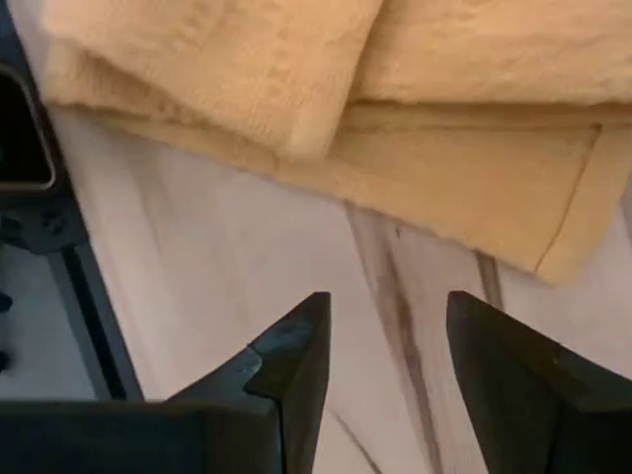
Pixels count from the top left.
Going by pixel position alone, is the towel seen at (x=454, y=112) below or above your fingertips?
above
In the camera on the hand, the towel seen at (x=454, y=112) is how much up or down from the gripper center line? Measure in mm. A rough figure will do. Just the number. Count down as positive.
-45
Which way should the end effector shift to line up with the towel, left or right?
right
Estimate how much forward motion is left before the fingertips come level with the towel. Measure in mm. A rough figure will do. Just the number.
45
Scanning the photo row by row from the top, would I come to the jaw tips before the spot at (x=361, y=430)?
yes
